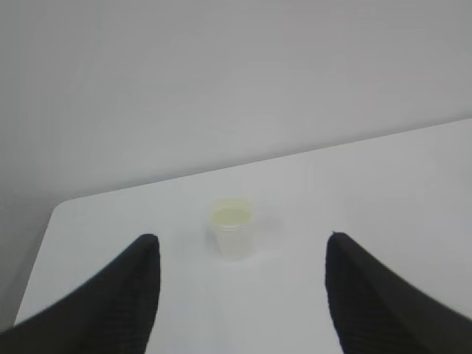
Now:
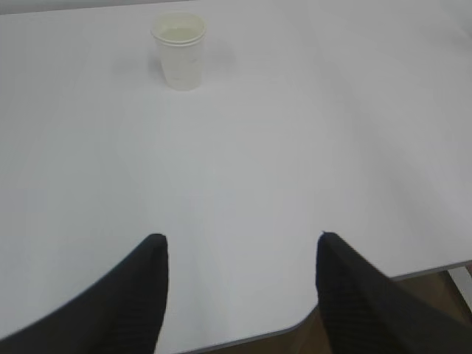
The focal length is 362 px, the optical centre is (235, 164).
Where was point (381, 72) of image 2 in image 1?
[427, 227]
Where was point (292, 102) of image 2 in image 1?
hidden
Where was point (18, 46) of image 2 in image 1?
[90, 231]
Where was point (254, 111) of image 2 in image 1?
[306, 283]
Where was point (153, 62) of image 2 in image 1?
[206, 235]
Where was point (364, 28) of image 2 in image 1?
[400, 178]
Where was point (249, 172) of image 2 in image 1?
out of view
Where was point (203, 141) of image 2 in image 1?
[260, 323]
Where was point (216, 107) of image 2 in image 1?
[268, 281]
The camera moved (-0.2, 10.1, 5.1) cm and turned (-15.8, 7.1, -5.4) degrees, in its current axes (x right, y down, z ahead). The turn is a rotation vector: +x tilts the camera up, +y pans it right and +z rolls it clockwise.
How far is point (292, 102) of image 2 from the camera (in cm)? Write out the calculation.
In image 1: hidden, so can't triangulate
Depth ≈ 52.2 cm
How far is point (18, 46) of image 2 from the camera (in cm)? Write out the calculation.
In image 1: (90, 231)
Lens distortion: small
With the camera's turn undone = (90, 231) rotated by (15.8, -7.1, 5.4) degrees = (35, 114)
Parallax in y = 114 - 46 = 68 px
Pixels from centre = 114 - 164 = -50 px
Depth = (focal length * move down - pixels from centre * move ahead) / parallax = (362 * 10.1 - (-50) * 5.1) / 68 = (3656.2 - (-255)) / 68 = 3911.2 / 68 = 57.5 cm
